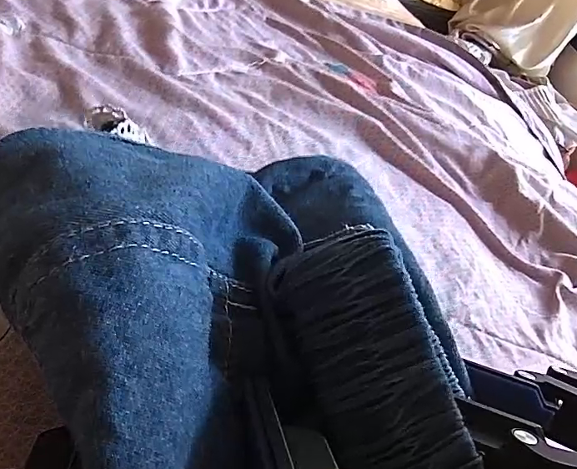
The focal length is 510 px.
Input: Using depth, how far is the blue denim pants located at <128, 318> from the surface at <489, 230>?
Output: 35.1 centimeters
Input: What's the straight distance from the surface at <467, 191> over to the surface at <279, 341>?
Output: 34.4 centimeters
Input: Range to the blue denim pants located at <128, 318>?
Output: 8.3 centimeters
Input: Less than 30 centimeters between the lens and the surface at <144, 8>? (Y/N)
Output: N
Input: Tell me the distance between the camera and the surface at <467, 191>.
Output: 41.4 centimeters
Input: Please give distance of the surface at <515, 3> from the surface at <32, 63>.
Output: 167.1 centimeters
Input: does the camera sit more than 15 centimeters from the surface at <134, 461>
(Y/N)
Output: N
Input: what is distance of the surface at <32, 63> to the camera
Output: 26.7 centimeters
